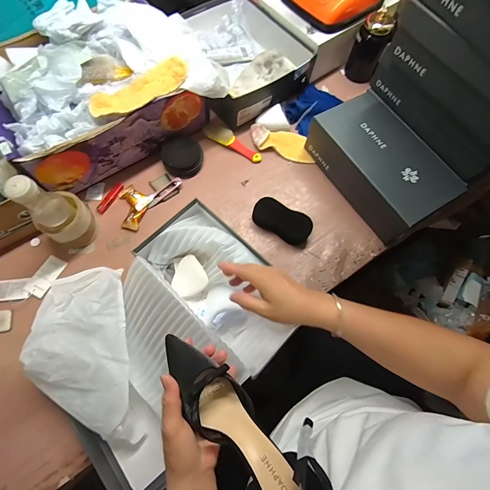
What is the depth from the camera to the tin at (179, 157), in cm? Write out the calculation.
Edge pixels: (160, 158), (203, 158)
True size parallel to the image plane ~ 9.9 cm
Size in pixels = 203 - 160 = 43 px
Focal length ~ 290 px
Depth = focal length * true size / size in pixels = 290 * 9.9 / 43 = 66.8 cm
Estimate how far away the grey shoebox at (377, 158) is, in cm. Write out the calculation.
Edge pixels: (330, 108), (426, 218)
True size parallel to the image plane ~ 31.7 cm
Size in pixels = sqrt((426 - 330)**2 + (218 - 108)**2) = 146 px
Depth = focal length * true size / size in pixels = 290 * 31.7 / 146 = 63.0 cm
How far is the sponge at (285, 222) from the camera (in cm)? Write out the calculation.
Edge pixels: (254, 205), (309, 235)
True size parallel to the image plane ~ 13.4 cm
Size in pixels = sqrt((309 - 254)**2 + (235 - 205)**2) = 63 px
Depth = focal length * true size / size in pixels = 290 * 13.4 / 63 = 61.7 cm
